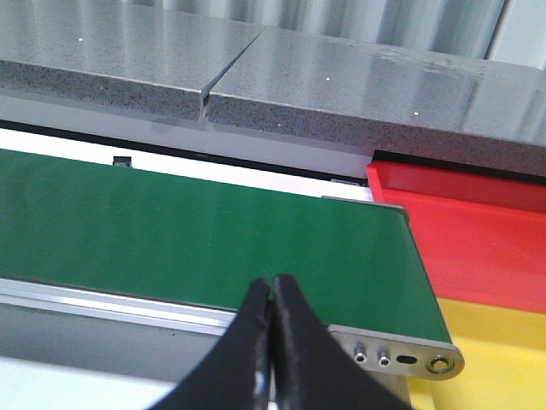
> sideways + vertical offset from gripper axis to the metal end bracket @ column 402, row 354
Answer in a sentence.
That's 2.8in right and 4.0in down.
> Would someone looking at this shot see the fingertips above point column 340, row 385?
Yes.
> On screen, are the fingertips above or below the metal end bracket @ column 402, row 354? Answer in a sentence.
The fingertips appear above the metal end bracket @ column 402, row 354 in the photo.
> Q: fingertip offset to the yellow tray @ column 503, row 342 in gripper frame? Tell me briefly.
7.2in right, 6.2in down and 7.1in forward in the gripper frame.
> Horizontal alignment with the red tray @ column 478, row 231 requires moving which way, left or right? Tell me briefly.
Right, judging by the image.
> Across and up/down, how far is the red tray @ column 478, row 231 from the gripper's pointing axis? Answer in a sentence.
To line the gripper up with the red tray @ column 478, row 231 in its own frame, it should move 9.3in right and 5.5in down.
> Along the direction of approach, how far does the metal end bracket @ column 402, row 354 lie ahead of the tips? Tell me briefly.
Close to 3.9in.
